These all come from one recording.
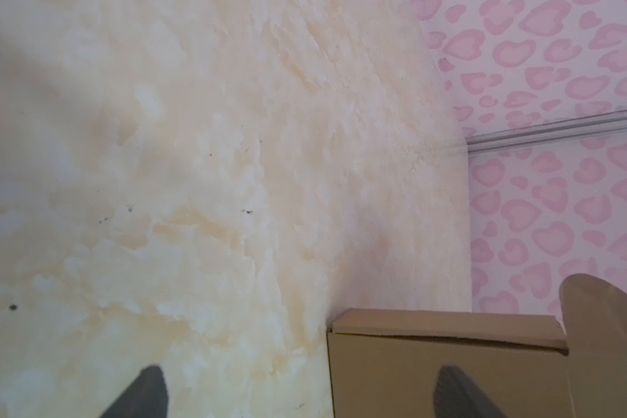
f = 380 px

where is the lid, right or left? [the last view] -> right
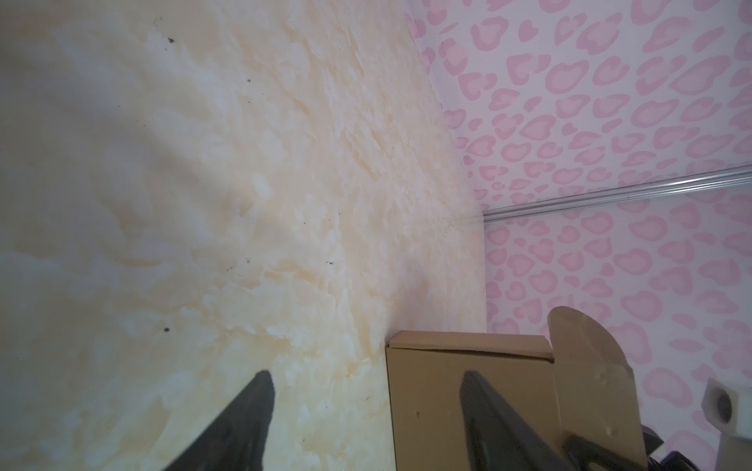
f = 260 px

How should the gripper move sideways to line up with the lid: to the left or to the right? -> right
